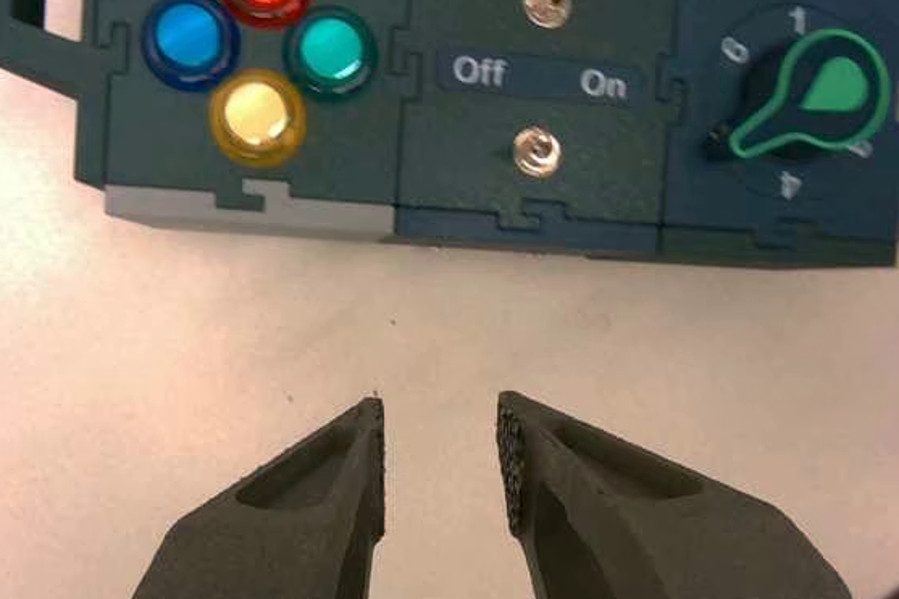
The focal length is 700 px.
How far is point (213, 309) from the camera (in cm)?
32.7
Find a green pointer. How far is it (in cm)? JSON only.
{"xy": [811, 94], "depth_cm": 24.2}
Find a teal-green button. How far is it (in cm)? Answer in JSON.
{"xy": [330, 50], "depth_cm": 23.4}
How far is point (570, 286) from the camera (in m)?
0.347
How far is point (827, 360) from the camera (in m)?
0.365
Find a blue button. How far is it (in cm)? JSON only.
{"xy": [192, 37], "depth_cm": 23.0}
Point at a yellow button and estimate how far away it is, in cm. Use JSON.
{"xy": [257, 117], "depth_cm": 23.4}
